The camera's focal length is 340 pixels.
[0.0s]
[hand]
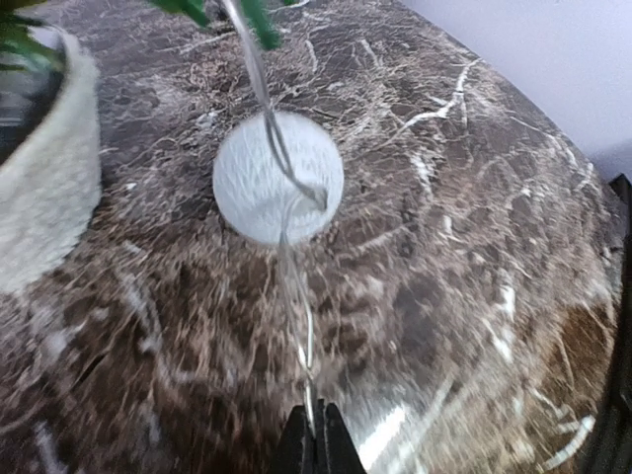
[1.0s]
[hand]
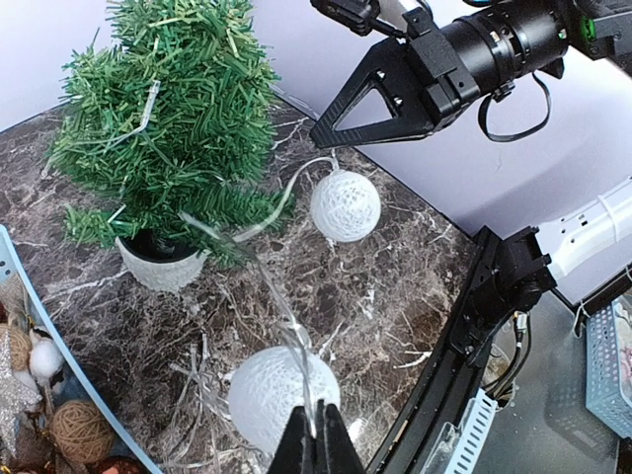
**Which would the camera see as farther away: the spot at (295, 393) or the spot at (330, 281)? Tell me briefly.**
Farther: the spot at (330, 281)

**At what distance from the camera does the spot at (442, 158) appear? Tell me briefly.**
60.4 cm, roughly.

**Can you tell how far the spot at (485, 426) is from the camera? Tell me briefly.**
34.6 cm.

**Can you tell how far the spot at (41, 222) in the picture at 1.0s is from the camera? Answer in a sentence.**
Its depth is about 33.0 cm.

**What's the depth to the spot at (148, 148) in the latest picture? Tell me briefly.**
About 19.0 cm.

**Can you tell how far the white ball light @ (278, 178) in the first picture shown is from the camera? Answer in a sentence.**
That's 12.0 cm.

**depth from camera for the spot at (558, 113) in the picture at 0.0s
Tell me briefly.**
33.0 cm or so.

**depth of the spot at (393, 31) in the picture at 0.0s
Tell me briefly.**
27.1 cm, roughly.

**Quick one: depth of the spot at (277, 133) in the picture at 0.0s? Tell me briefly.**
12.0 cm from the camera.

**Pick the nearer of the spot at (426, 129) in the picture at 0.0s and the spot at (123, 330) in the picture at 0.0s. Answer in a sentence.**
The spot at (123, 330) in the picture at 0.0s is in front.

